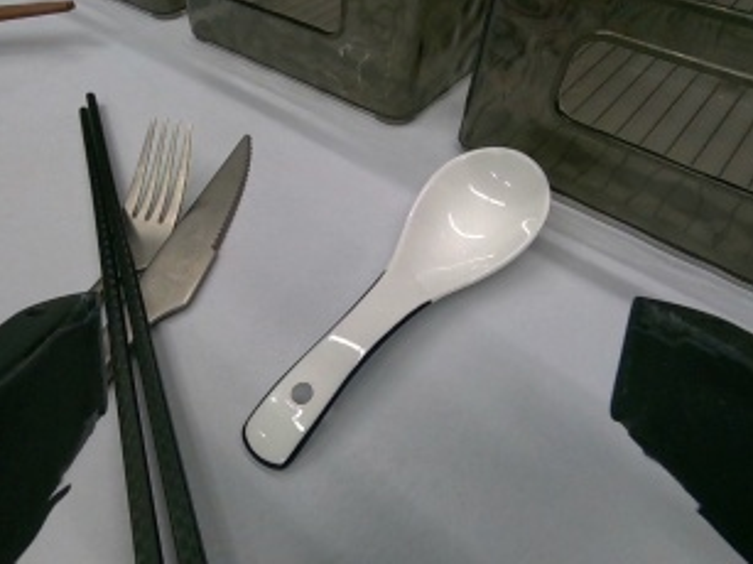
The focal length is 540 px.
1. Looking at the picture, what's the actual width of the metal fork near (x=150, y=204)? Tell me briefly.
About 0.021 m across.
2. Calculate the distance from the white spoon near (x=479, y=212) to the metal fork near (x=150, y=204). Tell me briefly.
0.121 m or so.
3. Work out how far the white spoon near (x=479, y=212) is from the camera's viewpoint. Tell me briefly.
Depth: 0.182 m.
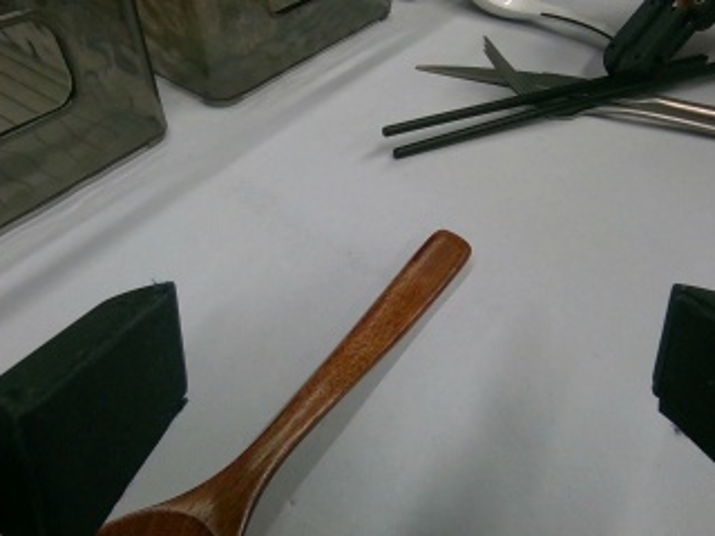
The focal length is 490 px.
4. Looking at the picture, what's the actual width of the wooden handle near (x=439, y=260)? Tell me briefly.
About 0.011 m across.
5. Calculate the distance from the wooden handle near (x=439, y=260) to the wooden spoon near (x=208, y=512). Tell me briefly.
0.103 m or so.
6. Work out how far the wooden handle near (x=439, y=260) is from the camera's viewpoint. Tell me briefly.
Depth: 0.169 m.
